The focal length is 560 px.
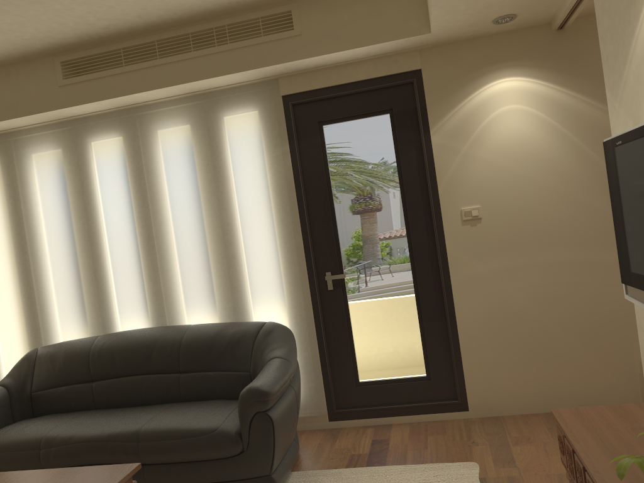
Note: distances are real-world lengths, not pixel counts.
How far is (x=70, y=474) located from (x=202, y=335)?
1.36 m

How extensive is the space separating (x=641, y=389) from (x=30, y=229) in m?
4.66

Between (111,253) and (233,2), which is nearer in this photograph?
(233,2)

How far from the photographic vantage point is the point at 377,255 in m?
4.04

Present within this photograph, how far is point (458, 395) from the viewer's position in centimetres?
392

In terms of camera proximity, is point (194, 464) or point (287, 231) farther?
point (287, 231)

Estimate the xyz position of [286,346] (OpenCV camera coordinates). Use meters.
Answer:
(-0.24, 0.71, 3.76)

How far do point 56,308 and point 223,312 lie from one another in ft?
4.61

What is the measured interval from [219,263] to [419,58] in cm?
206

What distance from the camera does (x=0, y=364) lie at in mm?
4589

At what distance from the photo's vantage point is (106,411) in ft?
12.2

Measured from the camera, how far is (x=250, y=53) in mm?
3784

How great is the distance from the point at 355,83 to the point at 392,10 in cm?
57

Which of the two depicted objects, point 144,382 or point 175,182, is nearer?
point 144,382

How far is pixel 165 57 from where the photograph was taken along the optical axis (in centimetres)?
413

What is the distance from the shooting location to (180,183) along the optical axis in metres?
4.22

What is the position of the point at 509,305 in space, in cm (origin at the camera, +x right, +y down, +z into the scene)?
(129, 44, 383)

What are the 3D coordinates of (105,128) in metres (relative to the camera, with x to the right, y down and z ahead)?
(-1.67, -0.87, 4.32)

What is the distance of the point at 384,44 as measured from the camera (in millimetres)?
3660

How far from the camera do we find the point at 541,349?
12.5 ft

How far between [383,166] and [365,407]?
1751 millimetres

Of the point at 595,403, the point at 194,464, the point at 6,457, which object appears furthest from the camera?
the point at 595,403

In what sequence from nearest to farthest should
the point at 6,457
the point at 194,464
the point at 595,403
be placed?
1. the point at 194,464
2. the point at 6,457
3. the point at 595,403
